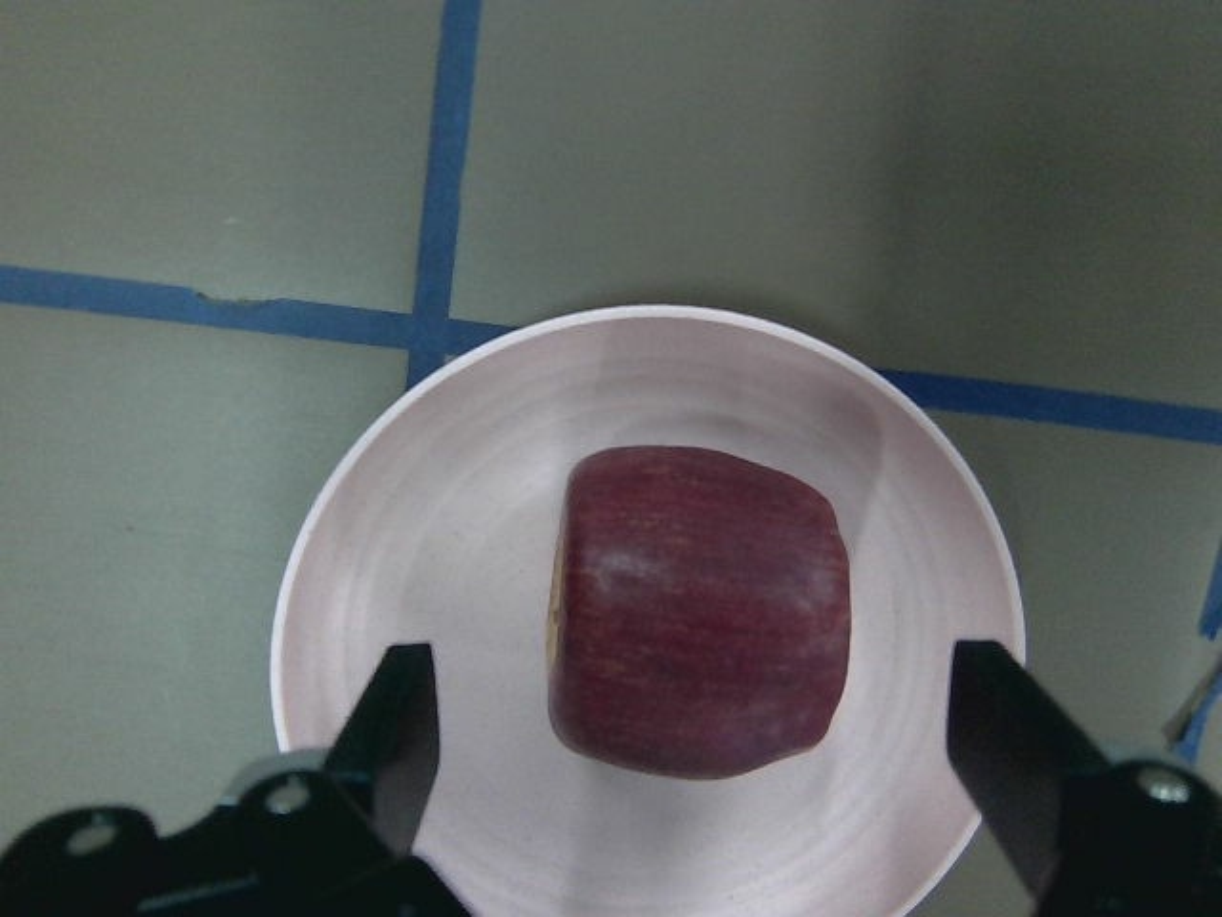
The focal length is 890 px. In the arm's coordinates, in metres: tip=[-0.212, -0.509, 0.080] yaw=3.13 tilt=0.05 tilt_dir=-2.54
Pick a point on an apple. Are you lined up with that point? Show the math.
Apple: at (697, 616)
Going straight down, the gripper lands at: (684, 641)
Error right in the image ≈ 0.003 m
Error up in the image ≈ 0.004 m
Image right, in the arm's axes = (cos(yaw), sin(yaw)) = (cos(3.13), sin(3.13)) = (-1.000, 0.012)
Image up, in the arm's axes = (-sin(yaw), cos(yaw)) = (-0.012, -1.000)
Move = error right * image right + error up * image up = 0.003 * (-1.000, 0.012) + 0.004 * (-0.012, -1.000) = (-0.003, -0.004) m
New position = tip + move = (-0.212, -0.509) + (-0.003, -0.004) = (-0.215, -0.513) m
Length of the move = sqrt((-0.003)^2 + (-0.004)^2) = 0.005 m
Lined up (within 0.02 m)? 0.005 < 0.02, so yes
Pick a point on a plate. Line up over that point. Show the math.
Plate: at (426, 543)
Going straight down, the gripper lands at: (684, 641)
Error right in the image ≈ -0.064 m
Error up in the image ≈ 0.000 m
Image right, in the arm's axes = (cos(yaw), sin(yaw)) = (cos(3.13), sin(3.13)) = (-1.000, 0.012)
Image up, in the arm's axes = (-sin(yaw), cos(yaw)) = (-0.012, -1.000)
Move = error right * image right + error up * image up = -0.064 * (-1.000, 0.012) + 0.000 * (-0.012, -1.000) = (0.064, -0.001) m
New position = tip + move = (-0.212, -0.509) + (0.064, -0.001) = (-0.148, -0.510) m
Length of the move = sqrt(0.064^2 + (-0.001)^2) = 0.064 m
Already lined up (within 0.02 m)? 0.064 >= 0.02, so no
